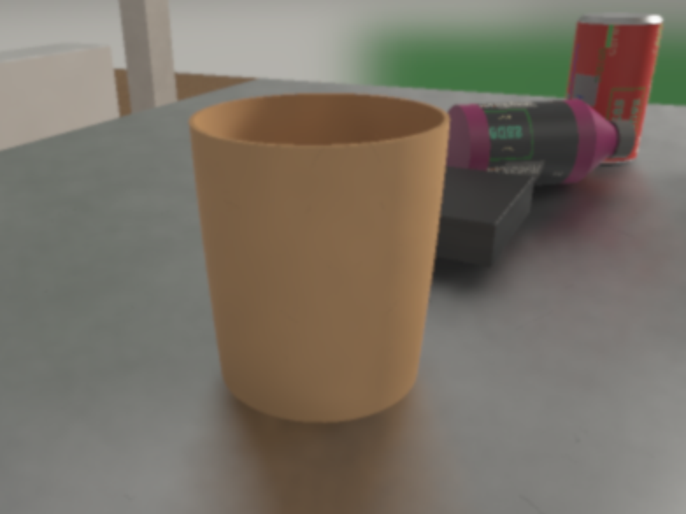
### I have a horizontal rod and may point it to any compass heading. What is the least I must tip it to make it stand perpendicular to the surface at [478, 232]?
1°

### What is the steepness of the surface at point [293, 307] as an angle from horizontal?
87°

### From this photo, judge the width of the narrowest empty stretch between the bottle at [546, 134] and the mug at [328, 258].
6.8 inches

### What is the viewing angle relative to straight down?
67°

